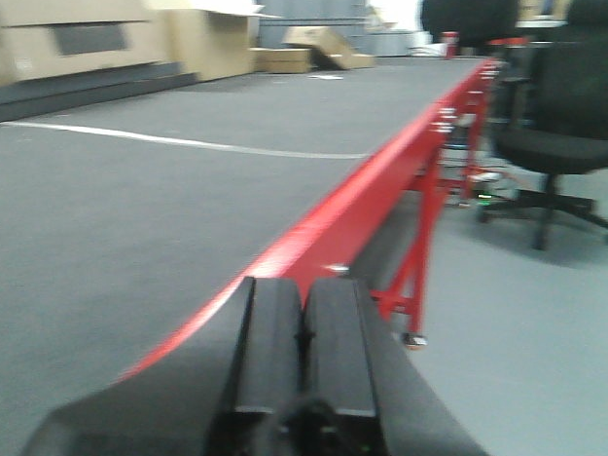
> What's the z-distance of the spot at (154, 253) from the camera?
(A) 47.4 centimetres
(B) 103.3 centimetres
A
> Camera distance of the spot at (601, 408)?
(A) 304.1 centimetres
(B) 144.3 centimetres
B
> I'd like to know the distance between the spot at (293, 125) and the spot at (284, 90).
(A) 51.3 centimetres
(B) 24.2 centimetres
A
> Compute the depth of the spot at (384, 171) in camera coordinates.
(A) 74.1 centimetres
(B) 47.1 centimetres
A
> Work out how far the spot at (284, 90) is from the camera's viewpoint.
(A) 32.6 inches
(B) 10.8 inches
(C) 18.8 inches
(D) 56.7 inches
D
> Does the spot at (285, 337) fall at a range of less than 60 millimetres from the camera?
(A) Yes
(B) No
B
